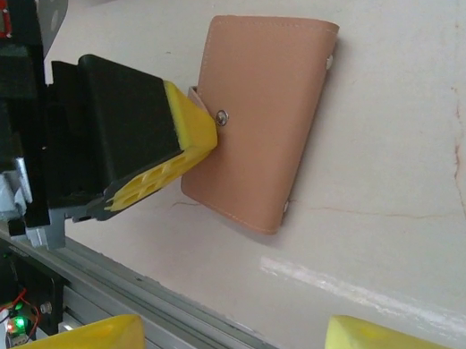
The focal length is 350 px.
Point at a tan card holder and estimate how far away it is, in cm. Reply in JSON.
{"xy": [258, 126], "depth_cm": 17.7}
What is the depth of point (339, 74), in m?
0.17
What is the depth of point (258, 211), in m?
0.18
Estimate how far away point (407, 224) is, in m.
0.16
